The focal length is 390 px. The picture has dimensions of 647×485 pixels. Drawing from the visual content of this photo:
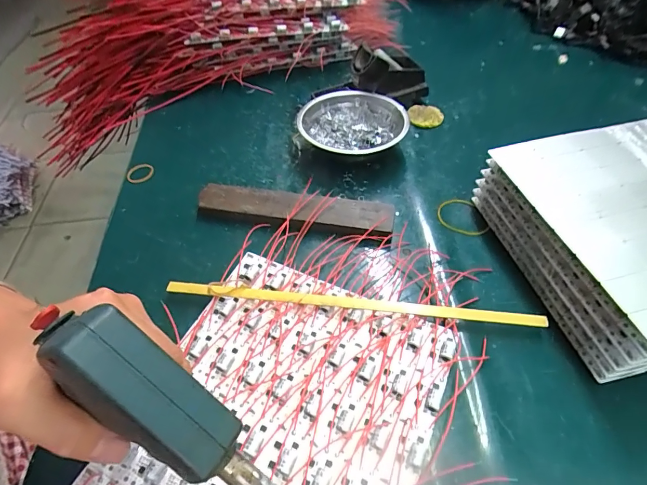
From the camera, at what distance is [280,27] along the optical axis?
1.944ft

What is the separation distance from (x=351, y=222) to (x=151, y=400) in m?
0.266

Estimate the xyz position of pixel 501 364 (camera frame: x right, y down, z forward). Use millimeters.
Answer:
(140, 96, 304)

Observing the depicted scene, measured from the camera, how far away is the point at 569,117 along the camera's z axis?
0.604 meters

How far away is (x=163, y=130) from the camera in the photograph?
1.751 ft

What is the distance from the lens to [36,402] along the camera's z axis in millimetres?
174

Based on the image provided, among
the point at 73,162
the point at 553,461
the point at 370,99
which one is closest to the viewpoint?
the point at 553,461

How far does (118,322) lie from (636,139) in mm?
452

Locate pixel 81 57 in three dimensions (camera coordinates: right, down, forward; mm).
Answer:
(-384, -294, 614)

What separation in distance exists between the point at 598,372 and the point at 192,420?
0.969ft

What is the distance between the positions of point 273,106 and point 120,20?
256 millimetres

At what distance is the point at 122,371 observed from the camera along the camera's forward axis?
0.487 ft

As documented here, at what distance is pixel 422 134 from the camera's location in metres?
0.505

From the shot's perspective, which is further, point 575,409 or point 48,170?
point 48,170

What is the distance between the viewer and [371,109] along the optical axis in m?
0.502

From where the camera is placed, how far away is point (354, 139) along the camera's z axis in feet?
1.605

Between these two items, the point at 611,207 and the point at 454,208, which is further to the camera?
the point at 454,208

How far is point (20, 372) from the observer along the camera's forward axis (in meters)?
0.175

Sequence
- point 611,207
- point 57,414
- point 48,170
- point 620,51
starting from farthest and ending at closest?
point 48,170 → point 620,51 → point 611,207 → point 57,414

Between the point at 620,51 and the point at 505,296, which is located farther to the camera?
the point at 620,51

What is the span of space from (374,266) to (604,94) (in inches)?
20.57

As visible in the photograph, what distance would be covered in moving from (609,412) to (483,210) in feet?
0.665

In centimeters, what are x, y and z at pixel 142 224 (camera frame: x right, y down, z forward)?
(-19.2, -1.9, 41.0)
